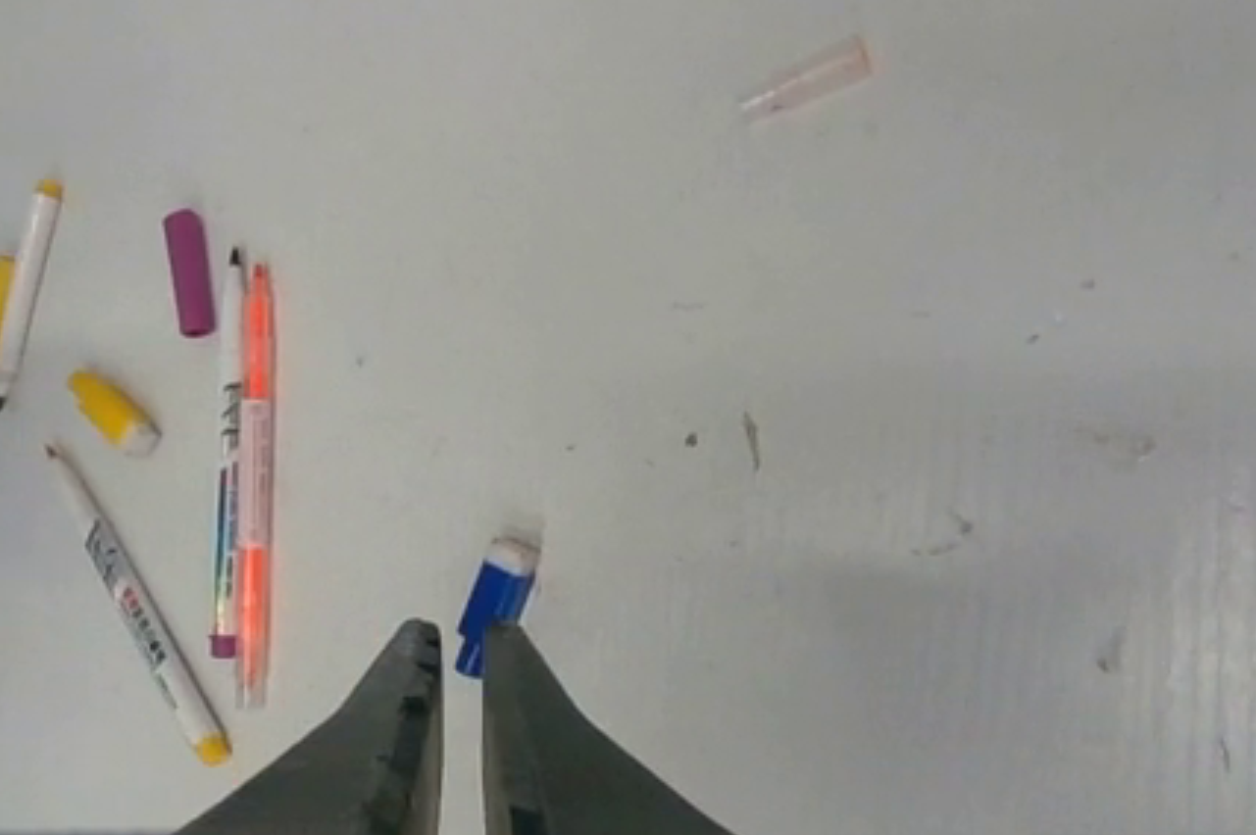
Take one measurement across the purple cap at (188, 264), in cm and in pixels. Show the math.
Actual size ≈ 4.3 cm
Opposite edges: (181, 210), (199, 335)
Size in the image = √((199 - 181)² + (335 - 210)²) = 126 px
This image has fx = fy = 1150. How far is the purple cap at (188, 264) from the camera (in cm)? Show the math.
Distance = focal length · actual size / size in the image = 1150 · 4.3 / 126 = 39.2 cm
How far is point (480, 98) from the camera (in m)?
0.342
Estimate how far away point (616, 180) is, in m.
0.320
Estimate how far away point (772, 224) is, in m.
0.299
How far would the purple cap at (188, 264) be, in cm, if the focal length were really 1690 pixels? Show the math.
Distance = focal length · actual size / size in the image = 1690 · 4.3 / 126 = 57.7 cm
